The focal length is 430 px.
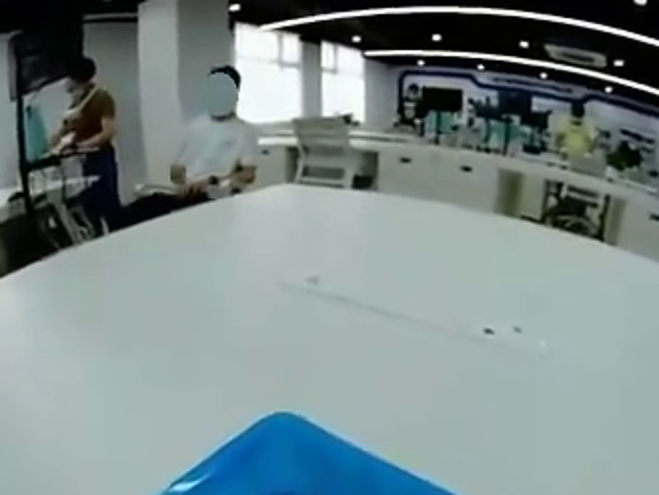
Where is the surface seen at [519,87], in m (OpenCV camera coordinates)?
(2.626, -2.389, 5.264)

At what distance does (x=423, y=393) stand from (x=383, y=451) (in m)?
0.070

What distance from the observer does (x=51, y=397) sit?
0.272 metres

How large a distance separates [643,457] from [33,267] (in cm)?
81.9

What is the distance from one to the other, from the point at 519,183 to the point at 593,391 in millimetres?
2874

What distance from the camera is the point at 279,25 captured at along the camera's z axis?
15.641 ft

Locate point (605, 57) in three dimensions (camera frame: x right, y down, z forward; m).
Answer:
(2.975, -2.307, 3.604)

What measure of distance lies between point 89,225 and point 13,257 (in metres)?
0.607

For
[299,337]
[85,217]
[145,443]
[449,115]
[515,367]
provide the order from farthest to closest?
[449,115] → [85,217] → [299,337] → [515,367] → [145,443]

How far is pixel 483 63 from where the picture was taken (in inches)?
212.30

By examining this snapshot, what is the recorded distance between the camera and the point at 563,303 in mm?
461

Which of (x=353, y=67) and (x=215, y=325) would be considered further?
(x=353, y=67)

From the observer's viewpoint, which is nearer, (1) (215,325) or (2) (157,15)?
(1) (215,325)

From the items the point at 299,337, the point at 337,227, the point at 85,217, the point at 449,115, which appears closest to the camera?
the point at 299,337

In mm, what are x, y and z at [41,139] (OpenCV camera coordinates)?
(-1080, -492, 1336)

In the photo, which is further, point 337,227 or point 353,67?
point 353,67

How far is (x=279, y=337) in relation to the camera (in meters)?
0.368

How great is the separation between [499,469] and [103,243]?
2.268ft

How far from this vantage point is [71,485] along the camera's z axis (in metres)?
0.191

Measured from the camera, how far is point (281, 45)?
17.062ft

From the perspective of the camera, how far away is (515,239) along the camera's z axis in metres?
0.709

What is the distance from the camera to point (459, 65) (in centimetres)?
553.5

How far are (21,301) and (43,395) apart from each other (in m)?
0.254
